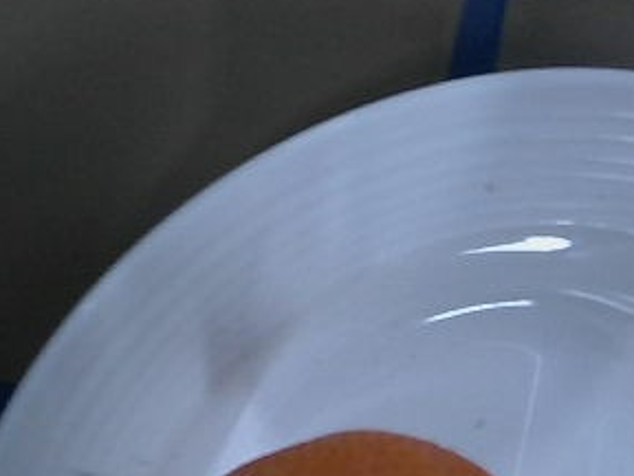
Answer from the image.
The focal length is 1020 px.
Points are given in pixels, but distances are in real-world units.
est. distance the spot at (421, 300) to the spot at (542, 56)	5.8 centimeters.
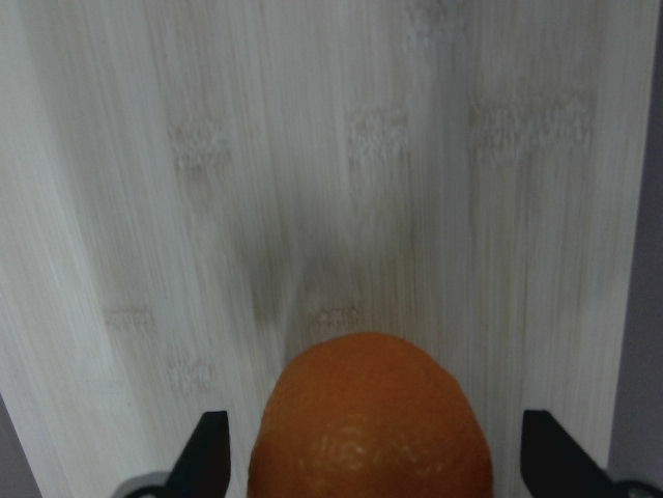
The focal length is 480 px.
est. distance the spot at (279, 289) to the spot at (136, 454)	9.8 centimeters.
